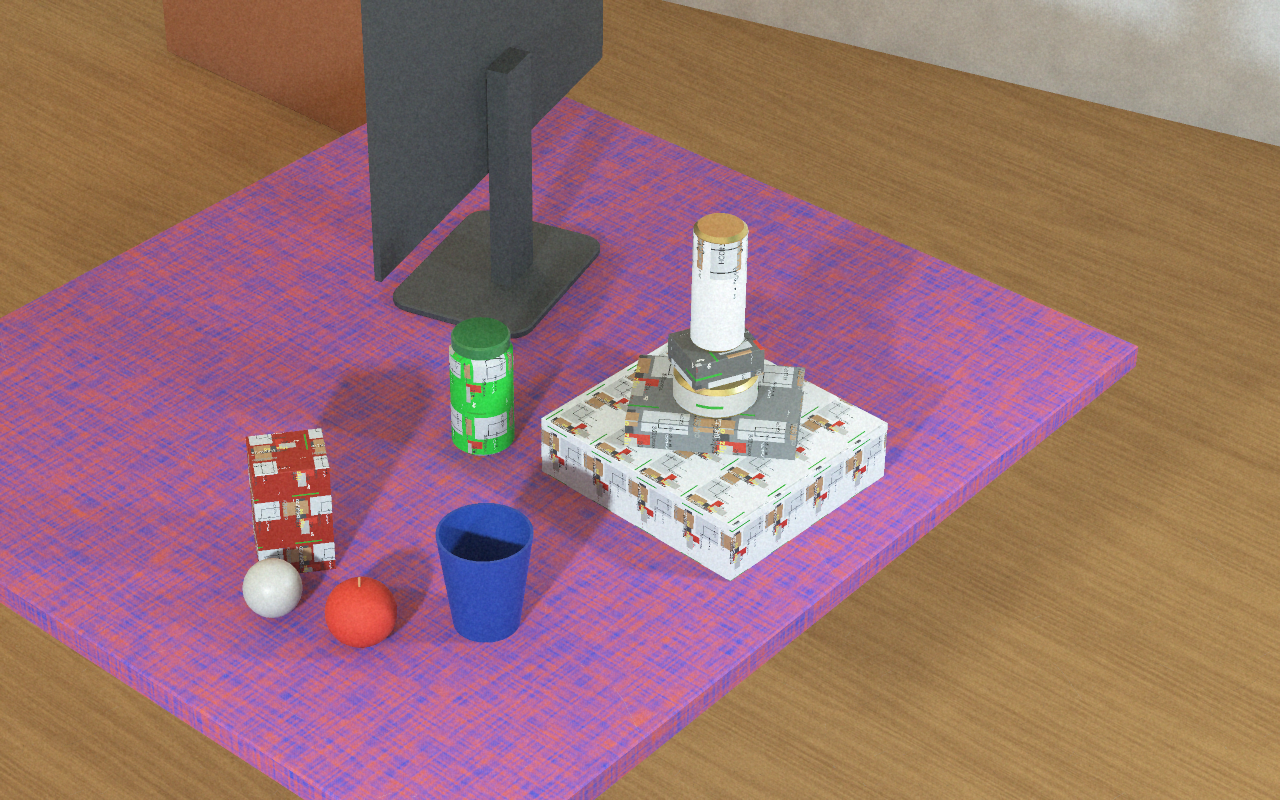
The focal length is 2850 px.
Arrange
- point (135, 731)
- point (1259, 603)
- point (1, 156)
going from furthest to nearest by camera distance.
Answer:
point (1, 156) → point (1259, 603) → point (135, 731)

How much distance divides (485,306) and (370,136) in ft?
1.202

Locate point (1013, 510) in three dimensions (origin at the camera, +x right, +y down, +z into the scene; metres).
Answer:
(0.541, 0.160, 4.127)

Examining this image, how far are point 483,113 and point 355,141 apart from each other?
0.437m

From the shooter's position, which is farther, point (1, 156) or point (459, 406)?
point (1, 156)

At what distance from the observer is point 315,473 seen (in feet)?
8.908

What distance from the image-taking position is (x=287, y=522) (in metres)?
2.742

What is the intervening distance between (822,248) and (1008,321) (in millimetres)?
247

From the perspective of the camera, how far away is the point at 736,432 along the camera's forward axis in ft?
9.239

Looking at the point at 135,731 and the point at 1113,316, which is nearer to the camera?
the point at 135,731

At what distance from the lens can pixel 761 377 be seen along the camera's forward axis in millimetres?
2888

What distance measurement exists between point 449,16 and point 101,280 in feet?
1.838

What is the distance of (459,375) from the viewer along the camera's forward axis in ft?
9.462

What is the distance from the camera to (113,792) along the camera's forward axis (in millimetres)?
3626

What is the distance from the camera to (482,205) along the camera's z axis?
334.1 cm

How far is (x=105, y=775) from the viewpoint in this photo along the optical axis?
11.981 ft

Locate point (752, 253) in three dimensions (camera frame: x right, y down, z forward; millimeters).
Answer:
(129, -168, 3263)
